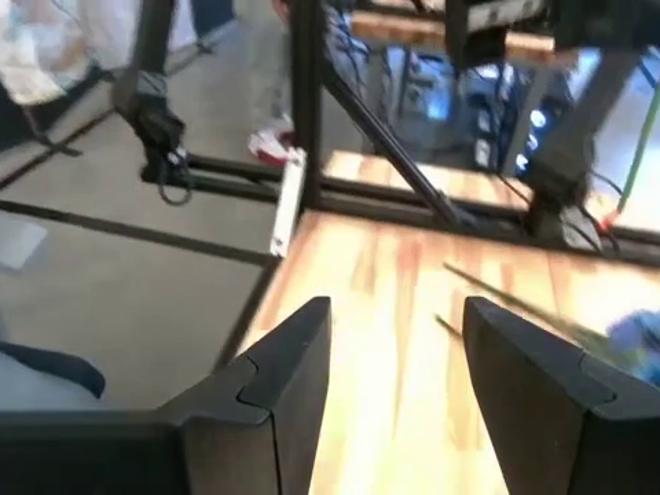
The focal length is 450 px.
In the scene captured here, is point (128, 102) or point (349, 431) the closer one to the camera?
point (349, 431)

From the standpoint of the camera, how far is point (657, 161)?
2483 mm

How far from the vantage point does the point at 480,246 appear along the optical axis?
2.160ft

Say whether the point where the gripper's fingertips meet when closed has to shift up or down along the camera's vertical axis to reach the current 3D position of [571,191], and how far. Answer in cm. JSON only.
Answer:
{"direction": "up", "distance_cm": 9.4}

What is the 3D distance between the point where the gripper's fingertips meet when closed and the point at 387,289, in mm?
487

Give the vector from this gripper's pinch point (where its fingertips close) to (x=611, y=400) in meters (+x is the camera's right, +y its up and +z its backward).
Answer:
(0.019, -0.003, 0.051)

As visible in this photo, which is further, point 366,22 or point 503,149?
point 503,149

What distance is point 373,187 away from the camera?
2.403 feet

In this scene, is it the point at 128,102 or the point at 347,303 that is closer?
the point at 347,303

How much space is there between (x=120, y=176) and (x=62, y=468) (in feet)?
7.937

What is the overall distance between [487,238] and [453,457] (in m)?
0.346

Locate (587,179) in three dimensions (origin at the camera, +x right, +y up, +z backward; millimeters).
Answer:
(348, 92, -573)

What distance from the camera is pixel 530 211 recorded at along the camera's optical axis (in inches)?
25.49

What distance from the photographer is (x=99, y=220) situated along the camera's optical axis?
6.454 ft

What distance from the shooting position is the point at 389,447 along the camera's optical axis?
43.3 cm

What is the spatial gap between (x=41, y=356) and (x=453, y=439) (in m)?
0.777

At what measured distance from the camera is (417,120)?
260.2 centimetres

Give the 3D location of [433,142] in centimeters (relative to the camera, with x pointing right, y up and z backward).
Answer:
(56.4, 57.0, -237.7)

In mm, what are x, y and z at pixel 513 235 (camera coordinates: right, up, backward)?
(279, 18, -657)

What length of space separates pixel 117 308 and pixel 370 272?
1284 millimetres

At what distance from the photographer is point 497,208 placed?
0.698 metres

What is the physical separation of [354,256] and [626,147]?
2.668 meters

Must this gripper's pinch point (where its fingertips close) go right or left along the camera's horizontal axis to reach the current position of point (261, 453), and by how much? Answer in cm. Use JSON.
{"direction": "left", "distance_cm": 2.8}

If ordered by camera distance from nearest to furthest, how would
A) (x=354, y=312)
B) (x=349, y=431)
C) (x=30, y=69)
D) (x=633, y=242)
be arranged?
(x=349, y=431) < (x=354, y=312) < (x=633, y=242) < (x=30, y=69)

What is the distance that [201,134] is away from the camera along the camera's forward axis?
2461mm

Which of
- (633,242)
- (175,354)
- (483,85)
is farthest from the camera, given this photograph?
(483,85)

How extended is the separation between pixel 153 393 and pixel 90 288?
1.792ft
